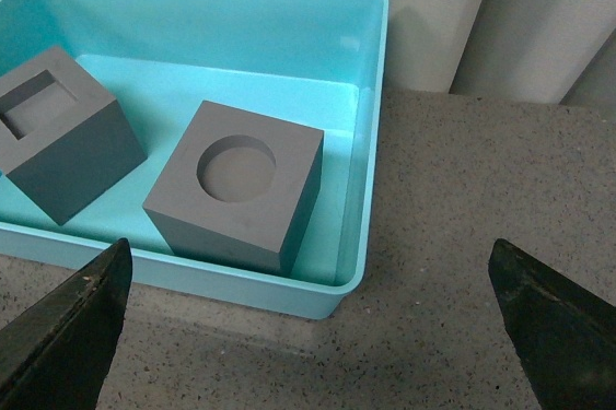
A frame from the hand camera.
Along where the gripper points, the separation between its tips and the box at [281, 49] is 322 mm.
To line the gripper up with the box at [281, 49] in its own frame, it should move 5 mm right and 50 mm down.
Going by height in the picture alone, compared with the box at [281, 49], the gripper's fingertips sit lower.
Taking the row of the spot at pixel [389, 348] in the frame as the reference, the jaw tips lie above it.
